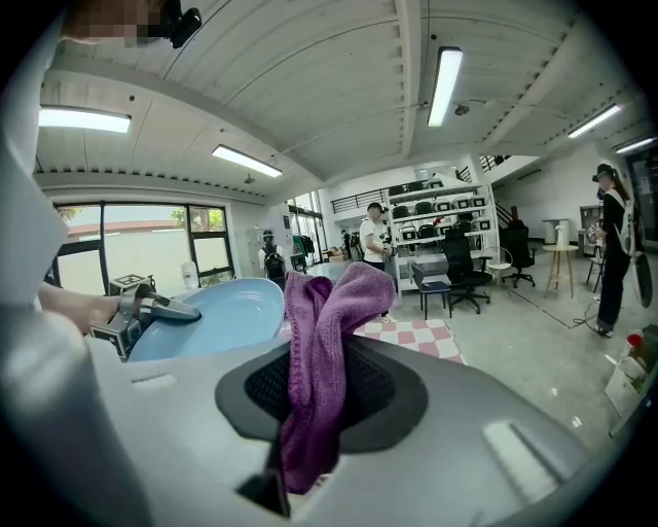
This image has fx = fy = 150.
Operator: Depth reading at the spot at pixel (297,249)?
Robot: Looking through the camera, the spot at pixel (297,249) is about 5.19 m away.
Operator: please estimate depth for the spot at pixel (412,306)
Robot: The estimated depth of the spot at pixel (412,306) from the camera is 2.18 m.
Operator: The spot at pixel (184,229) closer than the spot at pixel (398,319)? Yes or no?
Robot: No.
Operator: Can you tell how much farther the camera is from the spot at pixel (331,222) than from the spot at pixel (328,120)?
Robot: The additional distance from the camera to the spot at pixel (331,222), beyond the spot at pixel (328,120), is 4.24 m.
